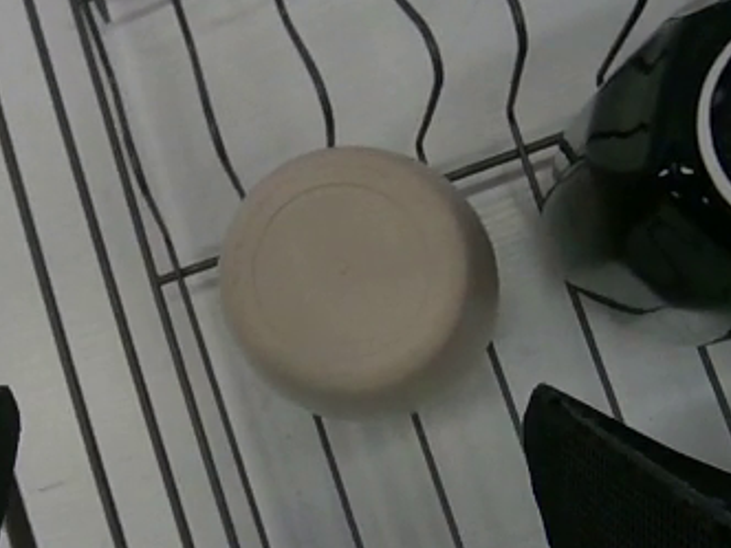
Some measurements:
Question: How far is the beige cup seen at column 357, row 278 from where the picture was taken? Give it in m.
Answer: 0.178

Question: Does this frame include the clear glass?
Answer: No

